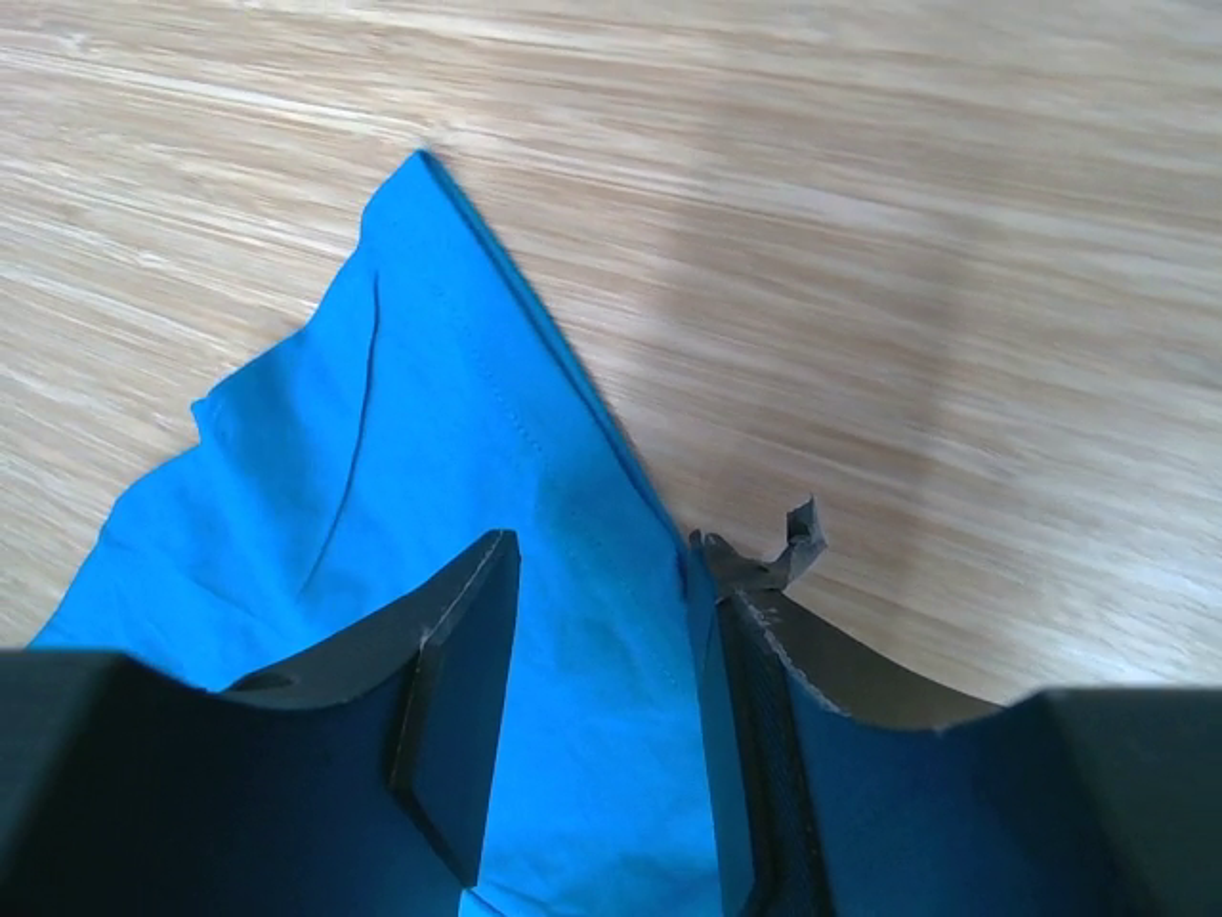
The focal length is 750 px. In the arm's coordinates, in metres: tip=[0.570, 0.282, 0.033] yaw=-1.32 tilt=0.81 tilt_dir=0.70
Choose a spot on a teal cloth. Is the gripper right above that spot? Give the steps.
Teal cloth: at (430, 415)
Where the gripper would land: (620, 536)
Error right in the image ≈ -0.046 m
Error up in the image ≈ 0.023 m
Image right, in the arm's axes = (cos(yaw), sin(yaw)) = (cos(-1.32), sin(-1.32)) = (0.248, -0.969)
Image up, in the arm's axes = (-sin(yaw), cos(yaw)) = (0.969, 0.248)
Move = error right × image right + error up × image up = -0.046 × (0.248, -0.969) + 0.023 × (0.969, 0.248) = (0.011, 0.050) m
Target = tip + move = (0.570, 0.282) + (0.011, 0.050) = (0.581, 0.332) m
Distance to move = √(0.011² + 0.050²) = 0.051 m
Lined up (within 0.02 m)? 0.051 ≥ 0.02, so no
